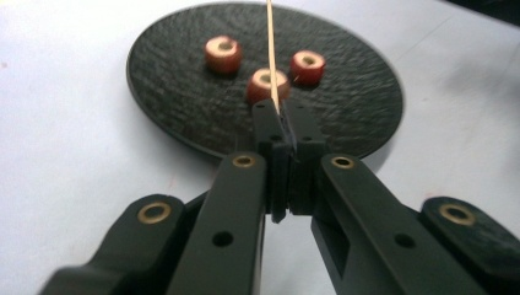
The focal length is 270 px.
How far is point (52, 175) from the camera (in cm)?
14.9
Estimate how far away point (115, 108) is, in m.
0.187
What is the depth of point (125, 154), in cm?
16.4
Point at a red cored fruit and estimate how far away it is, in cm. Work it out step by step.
Location: (222, 51)
Edge pixels: (223, 36), (223, 73)
Apparent span = 73 - 36 = 37 px
Actual span: about 2.9 cm
Distance = focal length * actual span / apparent span = 270 * 2.9 / 37 = 21.2 cm
